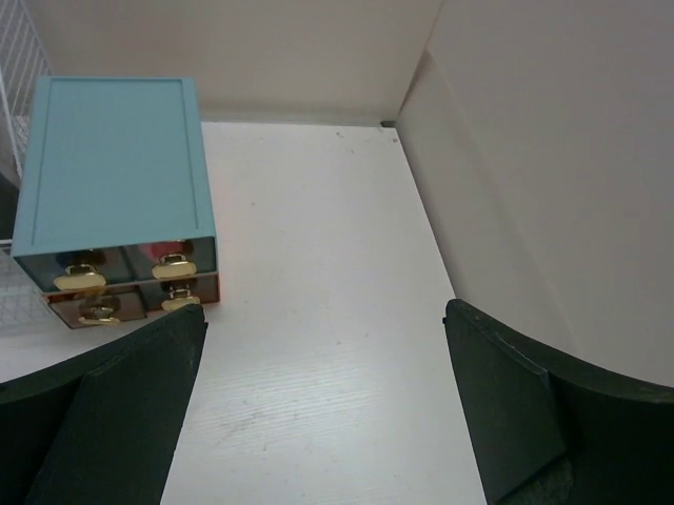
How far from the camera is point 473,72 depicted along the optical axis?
1.778ft

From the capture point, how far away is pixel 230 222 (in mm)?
570

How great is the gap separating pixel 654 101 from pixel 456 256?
0.315 m

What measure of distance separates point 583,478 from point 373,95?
719 millimetres

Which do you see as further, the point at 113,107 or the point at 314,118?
the point at 314,118

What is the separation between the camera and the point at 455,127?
23.27 inches

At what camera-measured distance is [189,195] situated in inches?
15.85

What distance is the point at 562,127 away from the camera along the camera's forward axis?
41.1 centimetres

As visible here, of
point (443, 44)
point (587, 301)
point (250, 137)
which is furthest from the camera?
point (250, 137)

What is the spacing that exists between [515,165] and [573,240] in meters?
0.118

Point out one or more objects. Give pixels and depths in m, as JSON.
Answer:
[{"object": "teal box", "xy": [111, 158], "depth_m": 0.405}]

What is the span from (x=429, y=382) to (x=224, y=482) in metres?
0.254

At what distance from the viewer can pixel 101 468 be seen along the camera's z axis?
3.33 inches

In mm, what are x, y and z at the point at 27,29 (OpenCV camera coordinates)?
(-381, -277, 505)

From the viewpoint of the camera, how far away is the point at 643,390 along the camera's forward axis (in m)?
0.067

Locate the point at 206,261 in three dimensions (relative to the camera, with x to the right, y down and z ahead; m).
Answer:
(-0.131, 0.006, 0.413)

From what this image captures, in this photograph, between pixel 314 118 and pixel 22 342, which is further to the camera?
pixel 314 118

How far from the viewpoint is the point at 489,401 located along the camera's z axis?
10.6cm
